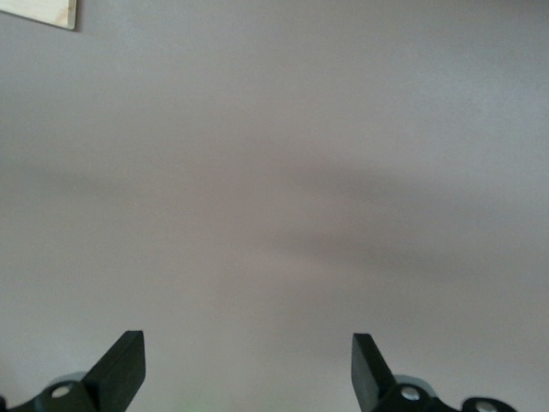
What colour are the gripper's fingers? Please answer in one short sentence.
The gripper's fingers are black.

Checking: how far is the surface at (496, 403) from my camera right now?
It's 9.6cm away.

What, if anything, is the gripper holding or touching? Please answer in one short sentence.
The gripper is not holding anything.

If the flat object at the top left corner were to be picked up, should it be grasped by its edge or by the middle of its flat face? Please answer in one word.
Edge

